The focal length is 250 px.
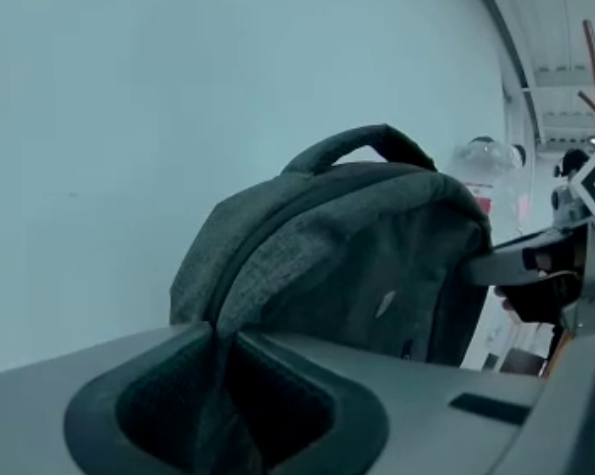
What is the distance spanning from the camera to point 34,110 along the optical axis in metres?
0.186

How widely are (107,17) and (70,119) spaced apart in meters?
0.166

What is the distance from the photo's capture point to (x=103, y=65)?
0.750ft

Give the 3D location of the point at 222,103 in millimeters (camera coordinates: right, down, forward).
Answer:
(-112, -215, 361)

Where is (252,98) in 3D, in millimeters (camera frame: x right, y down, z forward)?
(-66, -236, 393)

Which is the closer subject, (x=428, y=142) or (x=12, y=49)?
(x=12, y=49)

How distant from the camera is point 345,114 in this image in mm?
547

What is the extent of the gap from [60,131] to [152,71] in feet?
0.530

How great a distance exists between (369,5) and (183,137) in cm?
64.1

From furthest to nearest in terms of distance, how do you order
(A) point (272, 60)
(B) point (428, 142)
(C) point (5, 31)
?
(B) point (428, 142) → (A) point (272, 60) → (C) point (5, 31)

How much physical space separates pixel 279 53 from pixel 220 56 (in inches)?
4.96

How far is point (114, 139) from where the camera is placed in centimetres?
26.9

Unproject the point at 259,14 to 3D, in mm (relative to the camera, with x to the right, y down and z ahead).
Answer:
(-42, -402, 360)

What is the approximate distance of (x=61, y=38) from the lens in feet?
0.581

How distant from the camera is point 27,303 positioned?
0.779ft

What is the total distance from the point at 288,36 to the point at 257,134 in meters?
0.215

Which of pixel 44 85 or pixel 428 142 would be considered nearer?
pixel 44 85

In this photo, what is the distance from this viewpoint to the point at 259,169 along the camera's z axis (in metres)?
0.435

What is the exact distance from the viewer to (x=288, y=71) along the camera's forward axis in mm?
427

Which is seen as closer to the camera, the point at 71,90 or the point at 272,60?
the point at 71,90

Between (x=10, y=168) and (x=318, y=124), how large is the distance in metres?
0.540

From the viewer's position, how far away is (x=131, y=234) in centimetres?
32.0

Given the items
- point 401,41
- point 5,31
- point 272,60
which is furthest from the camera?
point 401,41
